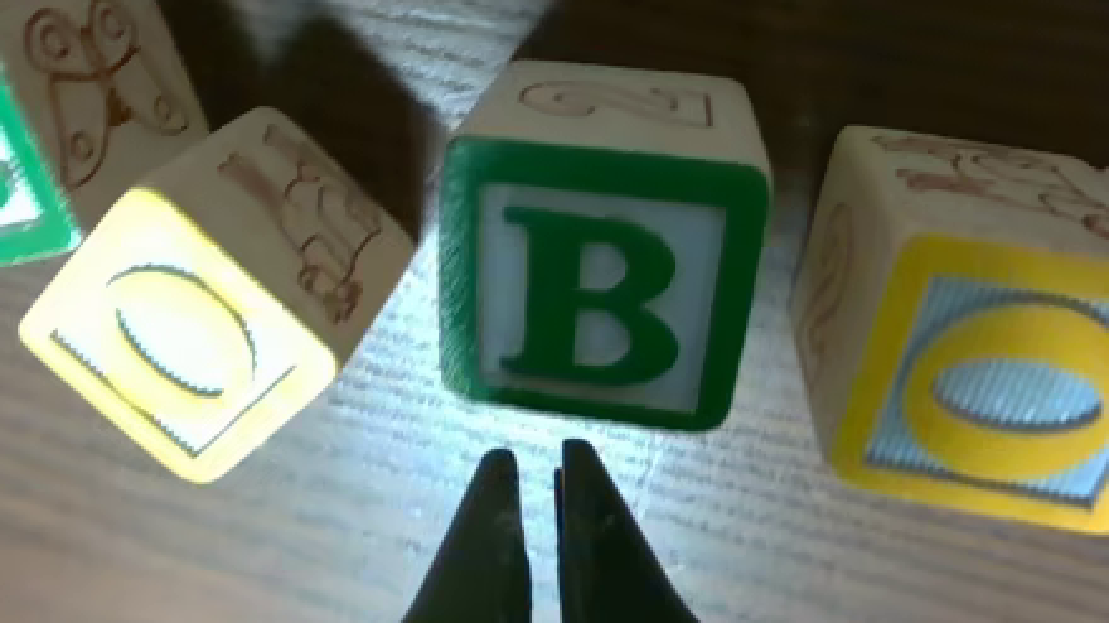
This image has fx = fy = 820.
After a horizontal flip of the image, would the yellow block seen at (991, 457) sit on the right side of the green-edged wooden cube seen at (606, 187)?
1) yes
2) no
2)
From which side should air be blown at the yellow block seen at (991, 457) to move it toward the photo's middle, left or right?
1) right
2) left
1)
